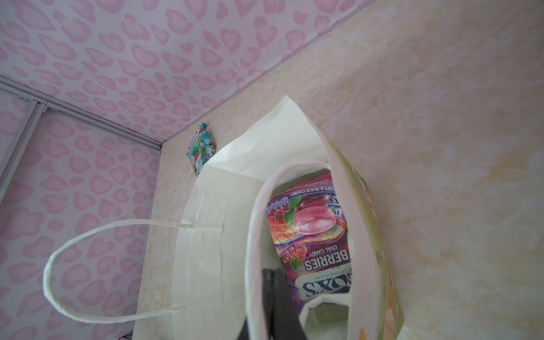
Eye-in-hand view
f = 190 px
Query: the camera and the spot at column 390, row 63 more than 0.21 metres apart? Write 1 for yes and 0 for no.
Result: 1
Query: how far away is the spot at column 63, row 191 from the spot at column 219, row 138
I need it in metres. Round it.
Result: Somewhere around 0.57 metres.
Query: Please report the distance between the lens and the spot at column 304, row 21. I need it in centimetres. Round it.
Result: 51 centimetres from the camera.
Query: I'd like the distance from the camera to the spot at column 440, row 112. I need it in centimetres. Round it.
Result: It's 32 centimetres away.
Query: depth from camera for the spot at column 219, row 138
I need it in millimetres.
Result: 654 millimetres from the camera.
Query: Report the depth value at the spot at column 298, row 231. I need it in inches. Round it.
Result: Around 9 inches.
